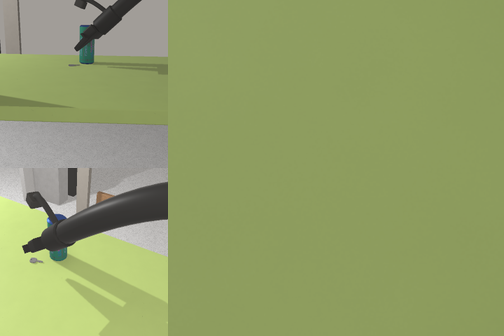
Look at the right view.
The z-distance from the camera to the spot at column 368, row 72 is 22 centimetres.
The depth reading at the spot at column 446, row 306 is 20 centimetres.
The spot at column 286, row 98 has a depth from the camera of 21 centimetres.
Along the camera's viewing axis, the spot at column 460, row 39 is 22 centimetres out.
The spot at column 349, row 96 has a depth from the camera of 21 centimetres.
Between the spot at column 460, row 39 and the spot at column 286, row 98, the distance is 4 centimetres.
